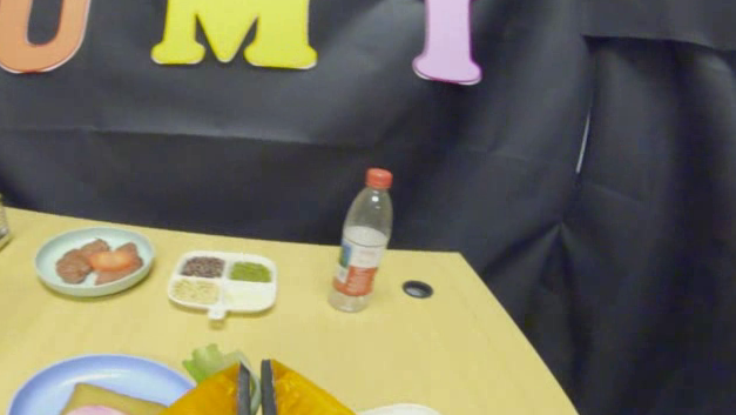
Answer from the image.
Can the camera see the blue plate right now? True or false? True.
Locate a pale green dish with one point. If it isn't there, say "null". x=94, y=261
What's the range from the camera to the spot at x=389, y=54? Maybe 77.6 centimetres.
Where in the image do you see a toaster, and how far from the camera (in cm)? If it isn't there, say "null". null
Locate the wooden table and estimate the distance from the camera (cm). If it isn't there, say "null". x=450, y=356, 47.9 centimetres
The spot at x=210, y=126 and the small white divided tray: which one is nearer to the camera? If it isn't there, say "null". The closer one is the small white divided tray.
